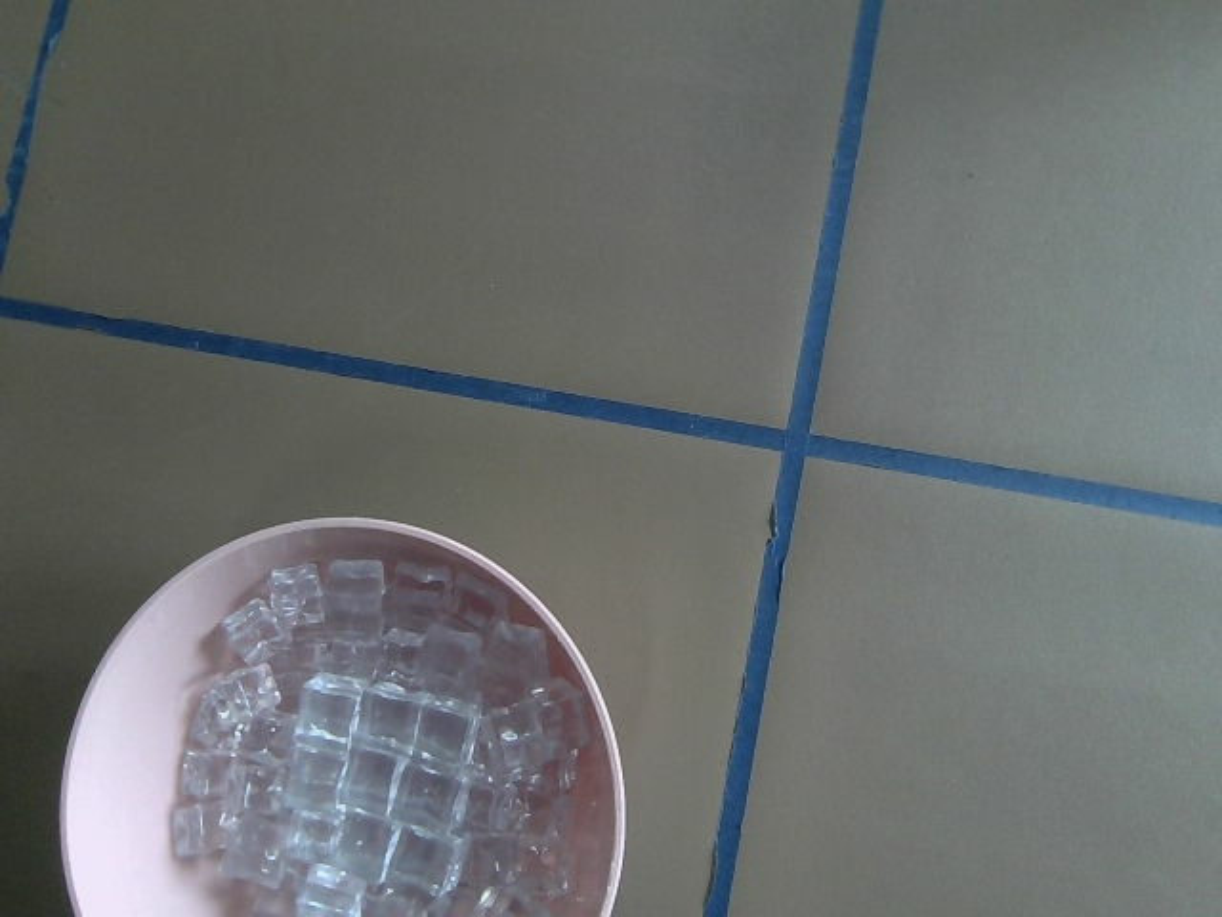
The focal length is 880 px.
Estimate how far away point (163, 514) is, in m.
0.421
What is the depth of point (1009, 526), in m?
0.391
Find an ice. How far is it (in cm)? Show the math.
Position in the image: (197, 826)
Endpoints: (172, 829), (224, 829)
Span in the image = 224 − 172 = 52 px
Physical span ≈ 2.1 cm
Distance = focal length × physical span ÷ span in the image = 880 × 2.1 ÷ 52 = 35.5 cm
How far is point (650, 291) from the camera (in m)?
0.412
